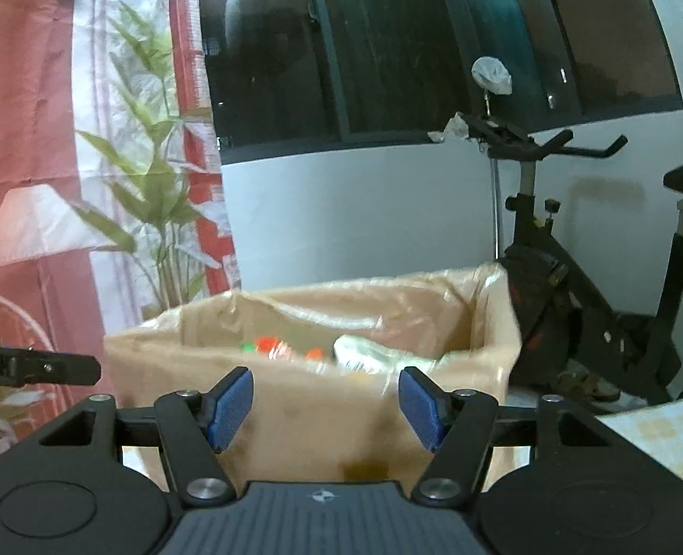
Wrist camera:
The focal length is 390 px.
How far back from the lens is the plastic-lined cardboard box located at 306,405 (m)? 0.194 meters.
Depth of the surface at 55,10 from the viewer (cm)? 46.7 centimeters.
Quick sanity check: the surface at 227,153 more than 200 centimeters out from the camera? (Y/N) N.
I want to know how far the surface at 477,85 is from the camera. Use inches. 62.7 inches.
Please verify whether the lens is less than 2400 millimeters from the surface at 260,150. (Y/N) Y.
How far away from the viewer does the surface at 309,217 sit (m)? 1.285 meters.
